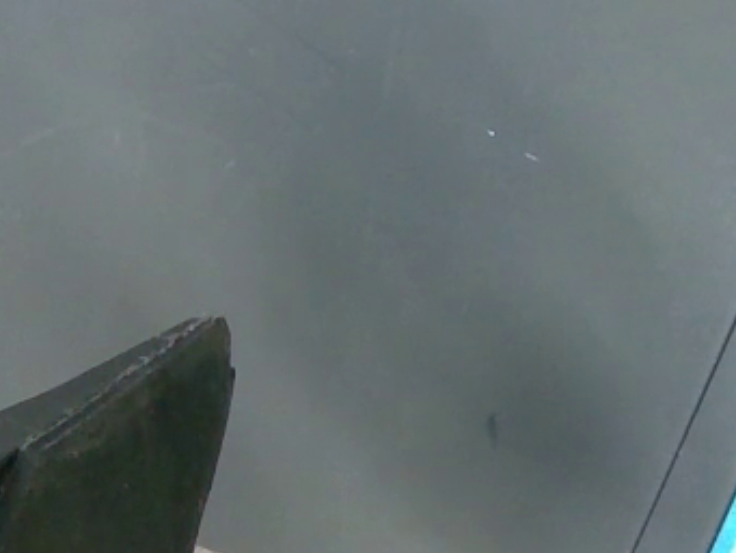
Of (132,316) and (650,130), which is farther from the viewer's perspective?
(132,316)

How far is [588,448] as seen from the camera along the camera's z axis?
0.663 feet

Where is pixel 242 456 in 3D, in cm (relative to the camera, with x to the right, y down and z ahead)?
(-2.7, 4.0, 21.8)

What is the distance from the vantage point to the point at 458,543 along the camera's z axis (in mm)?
209

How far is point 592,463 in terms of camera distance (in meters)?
0.202

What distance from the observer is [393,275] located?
0.209m

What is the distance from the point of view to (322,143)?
211 millimetres

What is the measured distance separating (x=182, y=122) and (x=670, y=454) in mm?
131

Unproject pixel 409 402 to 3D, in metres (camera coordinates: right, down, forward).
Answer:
(0.010, 0.028, 0.210)

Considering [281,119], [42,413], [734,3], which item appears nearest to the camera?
[42,413]

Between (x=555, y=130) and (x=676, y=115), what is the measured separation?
2.7cm

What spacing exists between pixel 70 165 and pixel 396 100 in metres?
0.076

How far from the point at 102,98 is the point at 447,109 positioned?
79mm

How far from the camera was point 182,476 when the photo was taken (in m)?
0.136

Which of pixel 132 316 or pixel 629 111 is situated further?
pixel 132 316

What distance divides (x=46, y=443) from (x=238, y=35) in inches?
5.27

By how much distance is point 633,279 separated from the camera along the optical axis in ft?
0.652

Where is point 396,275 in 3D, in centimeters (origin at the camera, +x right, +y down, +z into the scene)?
(0.7, 0.0, 20.9)

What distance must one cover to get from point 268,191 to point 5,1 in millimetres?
75

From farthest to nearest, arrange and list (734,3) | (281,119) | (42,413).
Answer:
(281,119), (734,3), (42,413)

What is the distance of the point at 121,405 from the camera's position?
11.6 centimetres

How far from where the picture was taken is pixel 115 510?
0.376 feet
